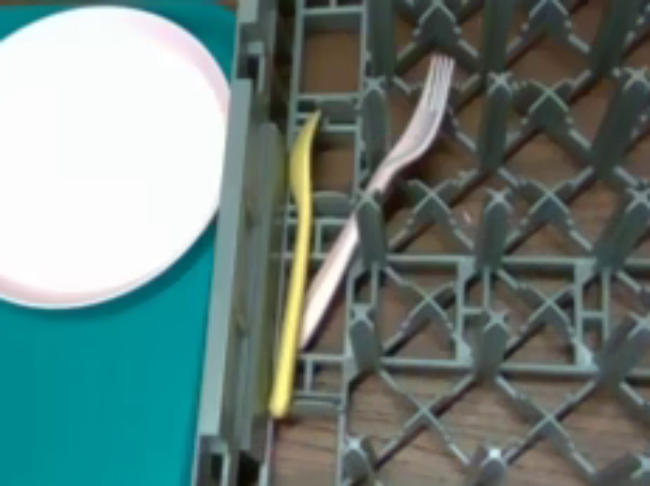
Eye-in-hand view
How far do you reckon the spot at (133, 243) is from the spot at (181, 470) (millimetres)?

128 millimetres

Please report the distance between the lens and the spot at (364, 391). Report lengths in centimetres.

45.4 centimetres

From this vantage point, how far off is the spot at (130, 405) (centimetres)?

46.6 centimetres

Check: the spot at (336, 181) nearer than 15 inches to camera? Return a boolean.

false

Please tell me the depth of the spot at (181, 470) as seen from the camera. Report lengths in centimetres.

45.2 centimetres

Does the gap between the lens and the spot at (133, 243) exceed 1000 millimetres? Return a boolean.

false

